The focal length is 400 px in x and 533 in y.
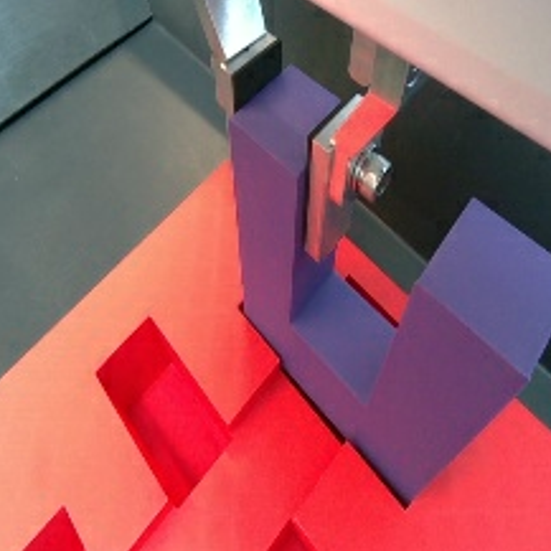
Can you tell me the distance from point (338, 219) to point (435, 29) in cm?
7.2

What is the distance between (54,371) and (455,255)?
0.603ft

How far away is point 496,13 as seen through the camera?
62 millimetres

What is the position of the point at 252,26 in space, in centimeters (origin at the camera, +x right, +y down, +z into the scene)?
(-0.8, -6.1, 13.0)

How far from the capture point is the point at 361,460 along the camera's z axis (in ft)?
0.558

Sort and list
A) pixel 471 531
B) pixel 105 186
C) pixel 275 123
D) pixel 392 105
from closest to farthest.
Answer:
pixel 392 105 < pixel 275 123 < pixel 471 531 < pixel 105 186

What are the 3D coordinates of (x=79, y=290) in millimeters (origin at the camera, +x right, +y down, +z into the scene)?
(-138, 8, 274)

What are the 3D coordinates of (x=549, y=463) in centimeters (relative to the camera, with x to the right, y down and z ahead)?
(11.5, 5.9, 16.7)

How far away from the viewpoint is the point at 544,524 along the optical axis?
15.8 centimetres

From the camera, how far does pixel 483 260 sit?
4.18 inches

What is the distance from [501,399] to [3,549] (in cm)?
19.1

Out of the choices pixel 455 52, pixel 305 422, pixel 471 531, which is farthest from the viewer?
pixel 305 422

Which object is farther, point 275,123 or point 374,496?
point 374,496

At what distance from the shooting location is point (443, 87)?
0.230 m

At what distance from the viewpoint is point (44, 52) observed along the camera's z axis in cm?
35.7

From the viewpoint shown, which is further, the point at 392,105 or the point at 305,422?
the point at 305,422

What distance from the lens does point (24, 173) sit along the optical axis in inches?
12.70

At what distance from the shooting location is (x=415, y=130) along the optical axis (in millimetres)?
249

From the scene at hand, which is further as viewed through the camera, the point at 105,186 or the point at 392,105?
the point at 105,186

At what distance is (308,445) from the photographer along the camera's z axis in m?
0.183

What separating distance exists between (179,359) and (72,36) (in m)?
0.300

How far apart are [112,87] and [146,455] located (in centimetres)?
27.7

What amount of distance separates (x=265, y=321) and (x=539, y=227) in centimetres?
15.5
